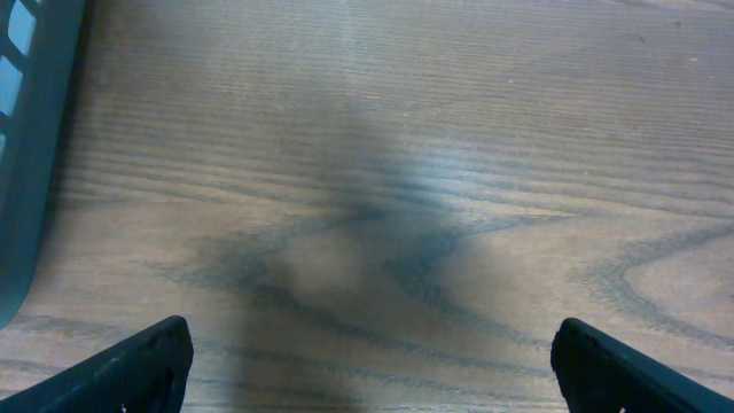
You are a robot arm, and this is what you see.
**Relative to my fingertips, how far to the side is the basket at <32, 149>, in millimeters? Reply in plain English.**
The sideways correction needed to align the end effector with the basket at <32, 149> is 175 mm to the left.

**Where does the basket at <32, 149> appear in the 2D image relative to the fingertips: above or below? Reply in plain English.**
In the 2D image, the basket at <32, 149> is above the fingertips.

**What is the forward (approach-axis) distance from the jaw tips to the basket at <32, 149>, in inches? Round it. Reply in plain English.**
Counting only the direction the gripper points, the basket at <32, 149> is ahead of the jaw tips by 5 in.

